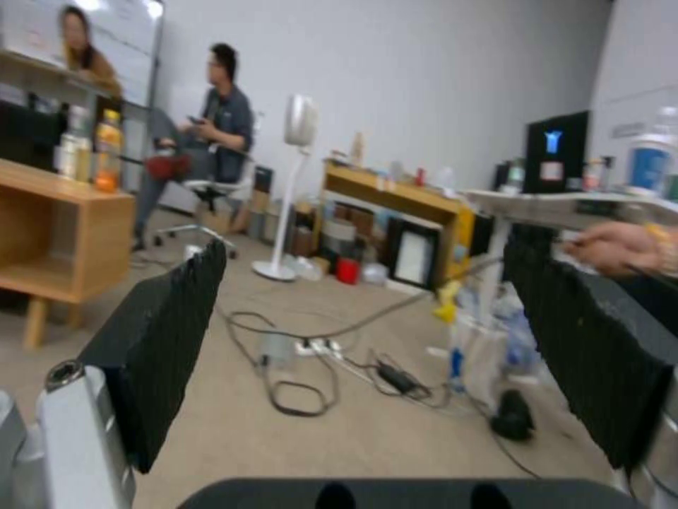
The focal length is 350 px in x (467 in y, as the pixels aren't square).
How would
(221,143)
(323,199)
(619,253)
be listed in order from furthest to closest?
1. (323,199)
2. (221,143)
3. (619,253)

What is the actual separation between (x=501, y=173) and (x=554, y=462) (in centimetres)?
357.4

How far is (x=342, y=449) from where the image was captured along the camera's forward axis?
1.025 metres

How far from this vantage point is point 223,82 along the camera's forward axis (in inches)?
99.62

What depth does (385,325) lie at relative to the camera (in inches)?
87.12

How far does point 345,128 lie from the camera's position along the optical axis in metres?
4.194

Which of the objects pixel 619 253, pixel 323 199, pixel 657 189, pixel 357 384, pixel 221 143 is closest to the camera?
pixel 619 253

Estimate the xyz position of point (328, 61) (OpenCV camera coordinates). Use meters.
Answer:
(-0.165, -1.715, 4.089)

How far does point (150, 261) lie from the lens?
209.9cm

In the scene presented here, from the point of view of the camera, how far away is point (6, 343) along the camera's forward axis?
1055mm

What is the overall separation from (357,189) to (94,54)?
2.348 meters

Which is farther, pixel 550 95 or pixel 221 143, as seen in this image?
pixel 550 95

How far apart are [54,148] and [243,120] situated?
1440 mm

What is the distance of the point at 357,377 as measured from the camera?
1460mm

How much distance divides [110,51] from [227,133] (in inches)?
89.43

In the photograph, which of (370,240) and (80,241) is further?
(370,240)

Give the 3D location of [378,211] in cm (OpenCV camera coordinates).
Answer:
(43.8, -36.5, 405.7)

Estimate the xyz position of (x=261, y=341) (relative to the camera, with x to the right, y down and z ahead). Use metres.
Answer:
(-0.334, 0.275, 1.426)

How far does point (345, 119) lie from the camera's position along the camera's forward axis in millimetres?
4186

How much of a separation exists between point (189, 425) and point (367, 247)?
3050mm

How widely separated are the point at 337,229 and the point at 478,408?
1.986 m

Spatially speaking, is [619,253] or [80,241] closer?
[619,253]

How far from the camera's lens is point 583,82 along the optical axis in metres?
4.642
